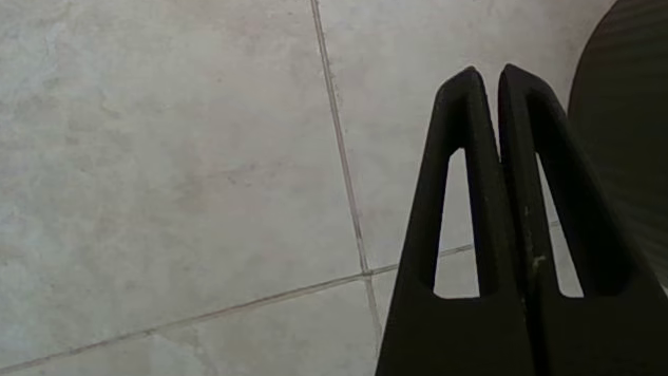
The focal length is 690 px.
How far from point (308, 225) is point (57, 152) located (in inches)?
4.76

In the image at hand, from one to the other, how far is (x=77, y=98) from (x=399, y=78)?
0.154 m

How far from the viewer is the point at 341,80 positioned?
0.352 metres

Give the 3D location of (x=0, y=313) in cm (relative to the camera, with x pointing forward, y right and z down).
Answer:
(34.0, -14.8, 5.5)

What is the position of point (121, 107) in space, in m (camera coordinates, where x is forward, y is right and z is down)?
(0.336, -0.098, -0.039)

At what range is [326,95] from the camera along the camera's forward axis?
1.156 ft

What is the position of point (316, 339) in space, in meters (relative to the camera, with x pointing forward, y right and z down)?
(0.367, -0.008, 0.077)

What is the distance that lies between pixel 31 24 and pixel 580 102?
275mm

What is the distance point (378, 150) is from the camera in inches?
14.18

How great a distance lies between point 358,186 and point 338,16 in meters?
0.088

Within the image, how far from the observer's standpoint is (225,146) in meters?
0.347

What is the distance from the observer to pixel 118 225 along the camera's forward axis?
1.127 ft

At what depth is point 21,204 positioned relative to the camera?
1.099 ft

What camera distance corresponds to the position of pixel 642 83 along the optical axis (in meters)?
0.297

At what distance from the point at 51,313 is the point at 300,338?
11.6cm

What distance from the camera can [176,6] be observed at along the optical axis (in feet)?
1.097

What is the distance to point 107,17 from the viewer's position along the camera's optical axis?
33.0 cm

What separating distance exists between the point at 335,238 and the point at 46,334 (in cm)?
13.9
